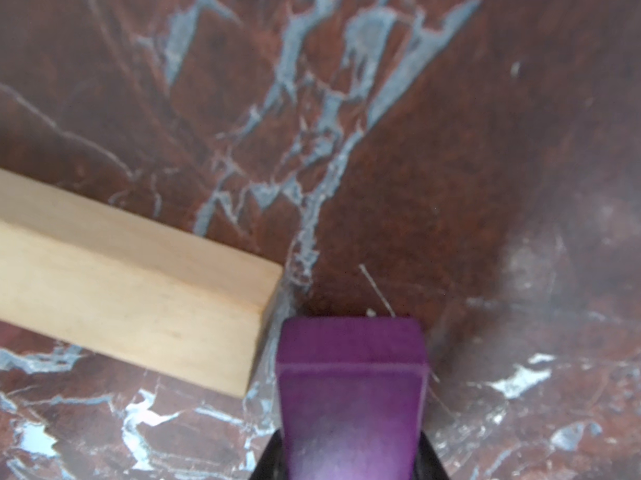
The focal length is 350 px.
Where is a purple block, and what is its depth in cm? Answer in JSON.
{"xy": [352, 364], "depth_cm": 6.5}
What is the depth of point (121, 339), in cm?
7.1
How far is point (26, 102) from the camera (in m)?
0.07
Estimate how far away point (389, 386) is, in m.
0.07
